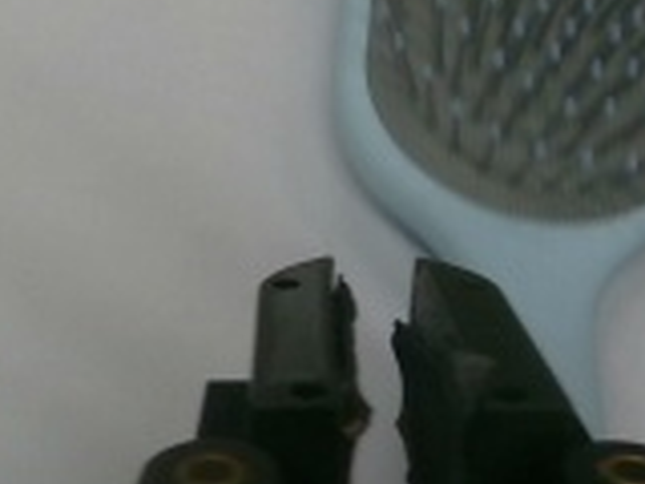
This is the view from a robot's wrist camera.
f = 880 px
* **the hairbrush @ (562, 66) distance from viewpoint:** 16 cm
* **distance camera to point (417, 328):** 11 cm
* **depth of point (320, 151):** 18 cm
